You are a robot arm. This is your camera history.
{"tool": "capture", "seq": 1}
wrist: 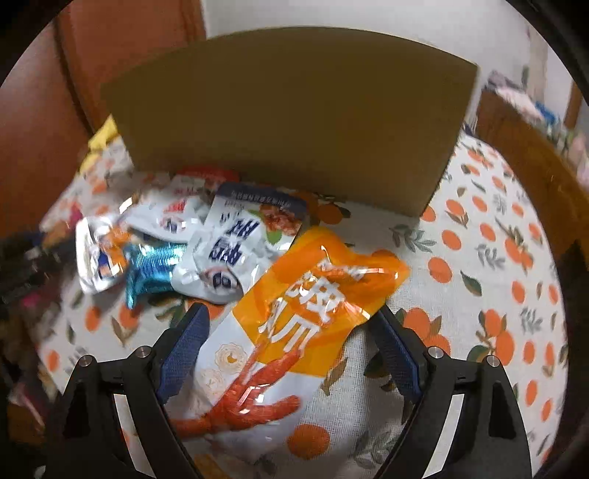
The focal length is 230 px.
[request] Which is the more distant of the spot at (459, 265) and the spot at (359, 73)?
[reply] Of the spot at (459, 265) and the spot at (359, 73), the camera is farther from the spot at (459, 265).
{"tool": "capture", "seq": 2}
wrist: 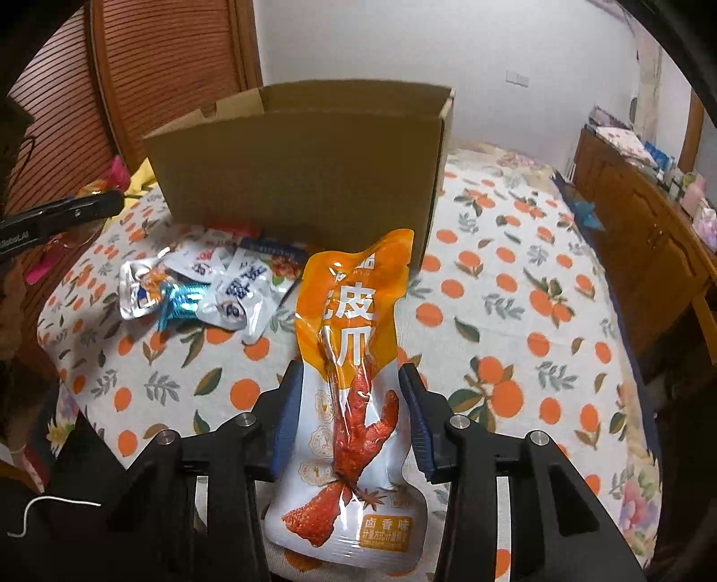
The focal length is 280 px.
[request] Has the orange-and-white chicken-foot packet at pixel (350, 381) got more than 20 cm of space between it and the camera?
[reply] No.
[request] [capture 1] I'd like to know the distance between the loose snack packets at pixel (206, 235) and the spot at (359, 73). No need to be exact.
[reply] The real-world distance between the loose snack packets at pixel (206, 235) and the spot at (359, 73) is approximately 13 cm.
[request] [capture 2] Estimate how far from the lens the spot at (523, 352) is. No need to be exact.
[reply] The depth of the spot at (523, 352) is 17 cm.
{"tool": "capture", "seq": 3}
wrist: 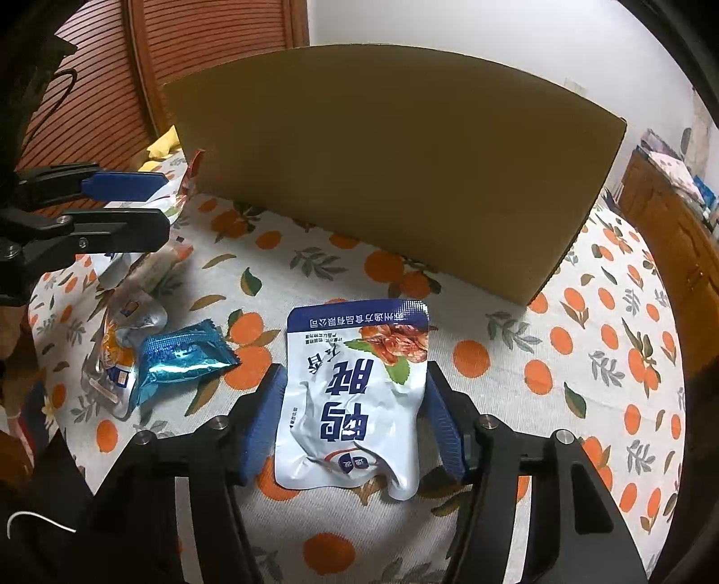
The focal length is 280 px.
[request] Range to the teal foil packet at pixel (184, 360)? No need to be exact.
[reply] From the lens, the teal foil packet at pixel (184, 360) is about 11 cm away.
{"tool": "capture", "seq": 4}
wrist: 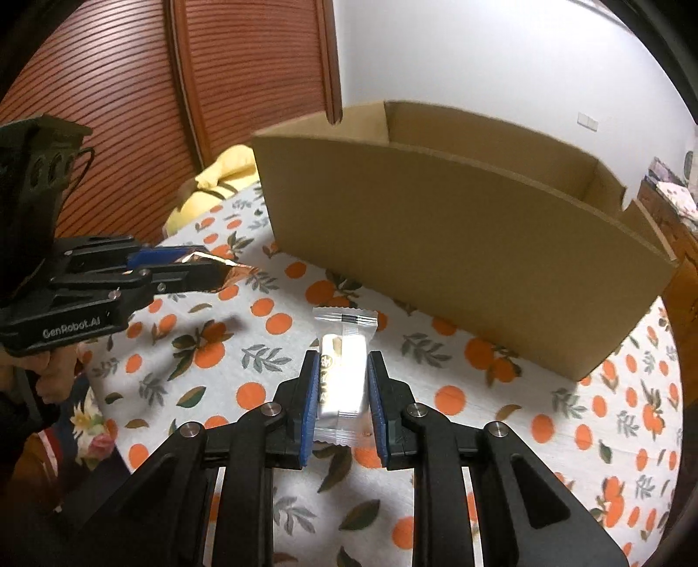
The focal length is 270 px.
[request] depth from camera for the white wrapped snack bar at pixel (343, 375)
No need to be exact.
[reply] Judging by eye, the white wrapped snack bar at pixel (343, 375) is 11 cm from the camera.
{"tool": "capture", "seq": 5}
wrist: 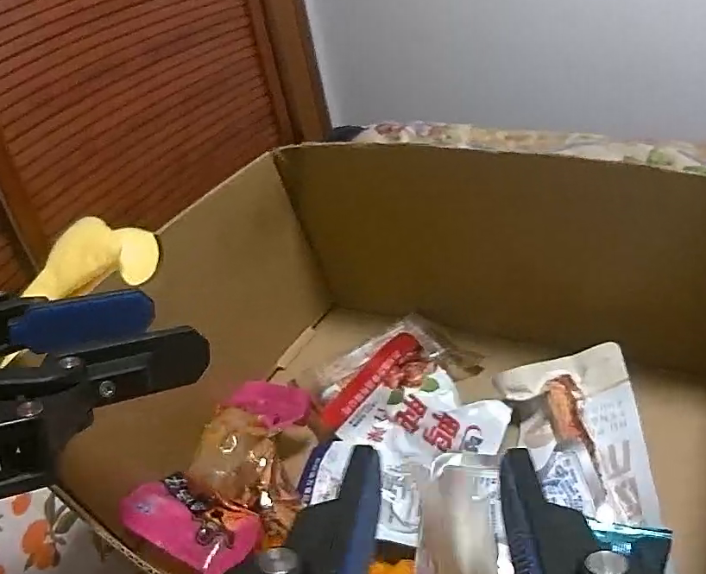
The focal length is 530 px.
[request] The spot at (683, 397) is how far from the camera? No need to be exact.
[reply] The camera is separated from the spot at (683, 397) by 25 cm.
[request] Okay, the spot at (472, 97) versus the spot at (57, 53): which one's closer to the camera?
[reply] Between the spot at (472, 97) and the spot at (57, 53), the one closer to the camera is the spot at (57, 53).
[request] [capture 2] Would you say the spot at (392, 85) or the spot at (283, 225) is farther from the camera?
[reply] Ranking the spot at (392, 85) and the spot at (283, 225) by depth, the farther comes out as the spot at (392, 85).
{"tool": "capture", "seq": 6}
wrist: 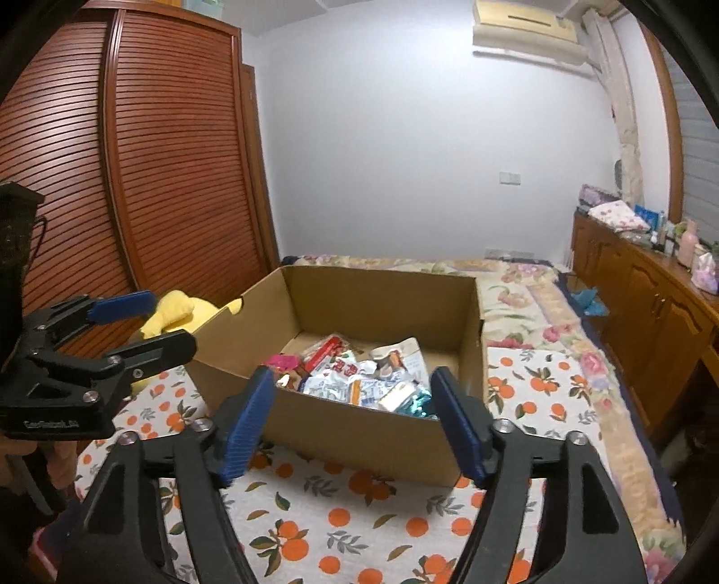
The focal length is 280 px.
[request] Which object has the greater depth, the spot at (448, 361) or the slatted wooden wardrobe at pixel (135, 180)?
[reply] Comparing how far the spot at (448, 361) and the slatted wooden wardrobe at pixel (135, 180) are from the camera, the farther is the slatted wooden wardrobe at pixel (135, 180).
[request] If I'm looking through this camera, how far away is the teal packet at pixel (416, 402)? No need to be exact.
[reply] Measured from the camera, the teal packet at pixel (416, 402) is 28 cm away.
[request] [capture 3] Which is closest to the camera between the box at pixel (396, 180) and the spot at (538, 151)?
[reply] For the box at pixel (396, 180) versus the spot at (538, 151), closer to the camera is the spot at (538, 151).
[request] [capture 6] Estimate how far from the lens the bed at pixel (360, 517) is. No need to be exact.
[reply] Relative to the camera, the bed at pixel (360, 517) sits at a depth of 20 cm.
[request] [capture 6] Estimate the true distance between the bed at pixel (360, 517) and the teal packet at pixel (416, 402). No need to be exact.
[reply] The distance separating the bed at pixel (360, 517) and the teal packet at pixel (416, 402) is roughly 14 cm.
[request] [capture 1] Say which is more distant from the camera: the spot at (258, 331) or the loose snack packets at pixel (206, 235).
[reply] Of the pair the spot at (258, 331) and the loose snack packets at pixel (206, 235), the one farther out is the loose snack packets at pixel (206, 235).
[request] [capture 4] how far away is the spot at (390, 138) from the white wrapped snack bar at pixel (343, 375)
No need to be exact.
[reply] The distance from the white wrapped snack bar at pixel (343, 375) to the spot at (390, 138) is 35 cm.
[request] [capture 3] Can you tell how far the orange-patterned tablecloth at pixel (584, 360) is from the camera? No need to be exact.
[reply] The orange-patterned tablecloth at pixel (584, 360) appears at a camera distance of 12 cm.
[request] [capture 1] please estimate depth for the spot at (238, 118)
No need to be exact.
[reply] Looking through the camera, the spot at (238, 118) is about 14 cm away.
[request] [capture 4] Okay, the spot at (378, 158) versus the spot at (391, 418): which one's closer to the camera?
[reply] When the spot at (378, 158) and the spot at (391, 418) are compared by distance to the camera, the closer is the spot at (391, 418).
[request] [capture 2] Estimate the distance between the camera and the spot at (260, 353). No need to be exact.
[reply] The distance between the lens and the spot at (260, 353) is 18 cm.
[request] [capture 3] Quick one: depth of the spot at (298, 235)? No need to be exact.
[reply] From the lens, the spot at (298, 235) is about 19 cm away.
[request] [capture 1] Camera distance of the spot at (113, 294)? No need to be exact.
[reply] The z-distance from the camera to the spot at (113, 294) is 13 cm.
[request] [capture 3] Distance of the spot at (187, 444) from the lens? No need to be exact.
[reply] The range from the camera to the spot at (187, 444) is 7 cm.
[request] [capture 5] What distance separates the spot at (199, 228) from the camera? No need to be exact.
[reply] Judging by eye, the spot at (199, 228) is 29 cm from the camera.
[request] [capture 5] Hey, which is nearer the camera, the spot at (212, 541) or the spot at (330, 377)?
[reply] In the comparison between the spot at (212, 541) and the spot at (330, 377), the closer to the camera is the spot at (212, 541).
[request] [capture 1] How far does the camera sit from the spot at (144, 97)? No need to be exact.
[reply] The depth of the spot at (144, 97) is 13 cm.
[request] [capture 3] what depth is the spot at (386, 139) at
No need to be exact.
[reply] The distance between the lens and the spot at (386, 139) is 11 cm.
